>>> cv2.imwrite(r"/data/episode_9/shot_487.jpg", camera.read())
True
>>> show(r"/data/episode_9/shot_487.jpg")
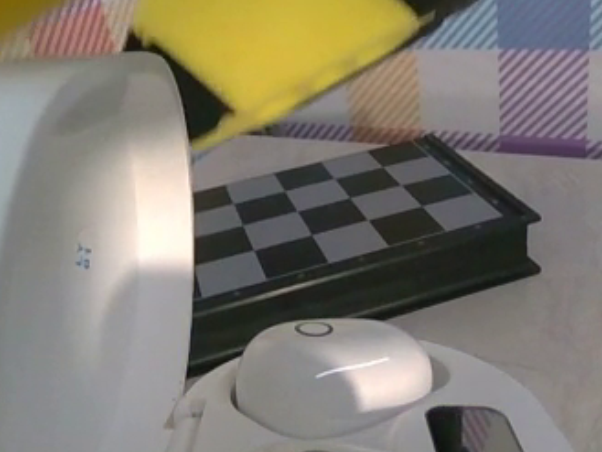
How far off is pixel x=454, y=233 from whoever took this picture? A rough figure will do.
Close to 453 millimeters.

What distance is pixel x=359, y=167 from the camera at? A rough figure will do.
The camera is 573 millimeters from pixel x=359, y=167.

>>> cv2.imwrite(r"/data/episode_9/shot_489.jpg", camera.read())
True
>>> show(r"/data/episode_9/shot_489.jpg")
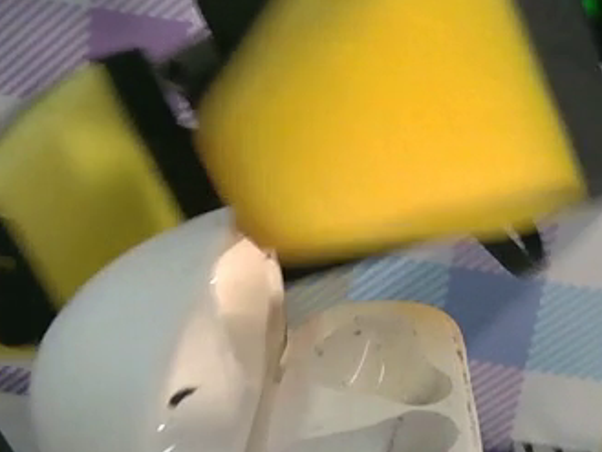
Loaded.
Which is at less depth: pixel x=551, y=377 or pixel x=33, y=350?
Pixel x=33, y=350.

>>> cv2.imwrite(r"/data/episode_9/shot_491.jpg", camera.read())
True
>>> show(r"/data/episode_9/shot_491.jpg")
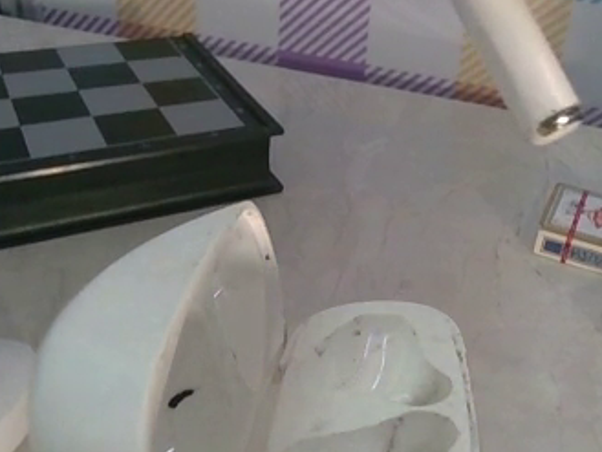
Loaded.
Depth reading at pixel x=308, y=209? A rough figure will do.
The camera is 440 millimeters from pixel x=308, y=209.

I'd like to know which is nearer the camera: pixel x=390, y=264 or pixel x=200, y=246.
Pixel x=200, y=246 is in front.

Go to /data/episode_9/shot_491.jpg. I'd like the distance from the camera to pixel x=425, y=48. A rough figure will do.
Roughly 660 millimeters.

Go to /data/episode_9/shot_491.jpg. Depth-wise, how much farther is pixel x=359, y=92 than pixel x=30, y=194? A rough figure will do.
Roughly 203 millimeters farther from the camera.

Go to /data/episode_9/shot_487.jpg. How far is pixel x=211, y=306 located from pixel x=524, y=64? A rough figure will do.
approx 430 millimeters

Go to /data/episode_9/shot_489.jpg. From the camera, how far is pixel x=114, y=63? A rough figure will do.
Pixel x=114, y=63 sits about 154 millimeters away.

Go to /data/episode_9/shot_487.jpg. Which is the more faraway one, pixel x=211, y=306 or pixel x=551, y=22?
Looks like pixel x=551, y=22.

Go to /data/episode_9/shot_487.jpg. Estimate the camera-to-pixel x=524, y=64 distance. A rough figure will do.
691 millimeters.

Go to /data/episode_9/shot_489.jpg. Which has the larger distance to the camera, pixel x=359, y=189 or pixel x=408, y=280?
Looks like pixel x=408, y=280.

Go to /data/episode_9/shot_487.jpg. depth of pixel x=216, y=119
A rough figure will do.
I'd estimate 144 millimeters.

